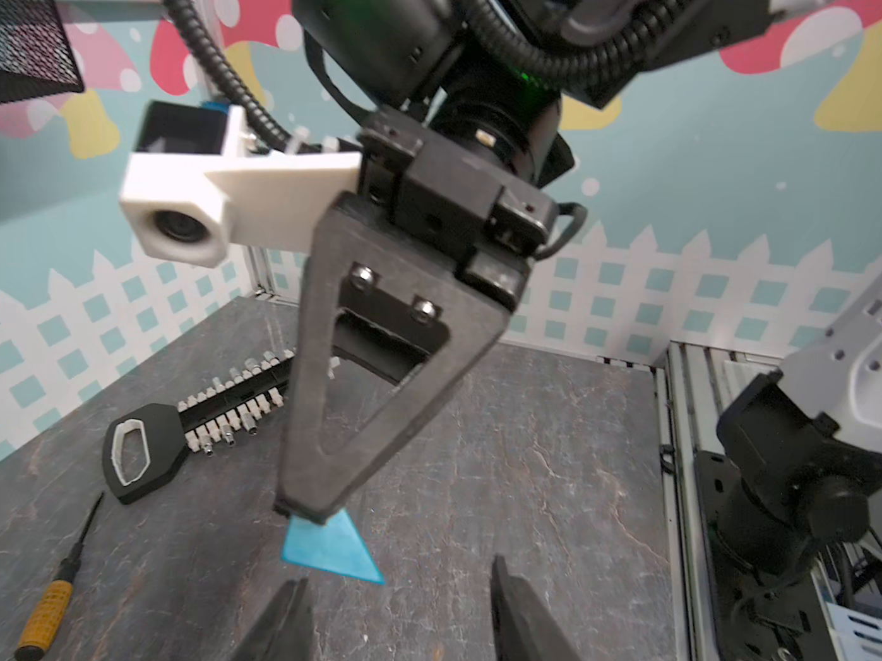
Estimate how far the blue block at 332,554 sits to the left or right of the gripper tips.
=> left: 0.7 inches
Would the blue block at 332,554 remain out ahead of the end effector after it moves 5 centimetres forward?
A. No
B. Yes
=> A.
